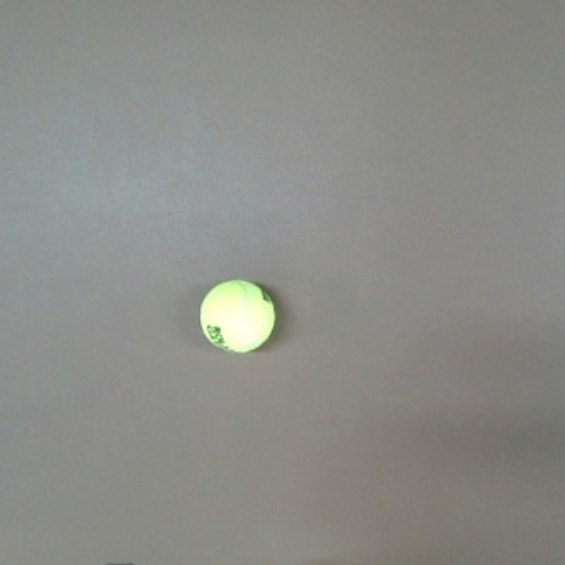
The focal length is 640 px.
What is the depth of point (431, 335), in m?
0.644
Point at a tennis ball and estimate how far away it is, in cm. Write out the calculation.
Pixel: (237, 317)
Edge pixels: (201, 316), (274, 316)
Size in the image = 274 - 201 = 73 px
Real size ~ 6.6 cm
Depth = focal length * real size / size in the image = 640 * 6.6 / 73 = 57.9 cm
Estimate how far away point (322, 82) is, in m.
0.602
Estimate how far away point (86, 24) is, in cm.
59.1
